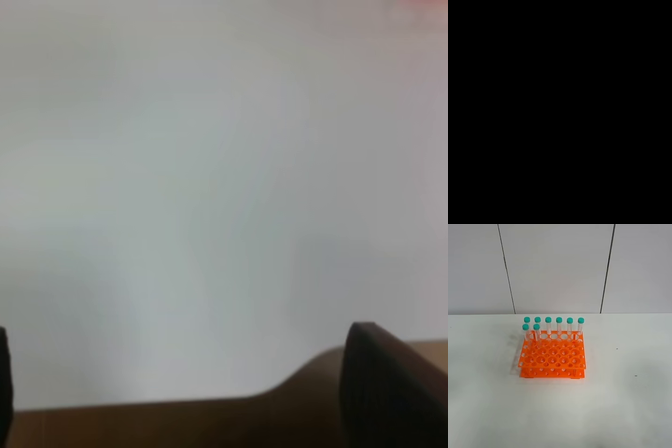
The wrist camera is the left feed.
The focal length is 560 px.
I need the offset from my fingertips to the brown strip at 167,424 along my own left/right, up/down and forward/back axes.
Left by 0.0 cm, down by 14.6 cm, forward by 14.3 cm.
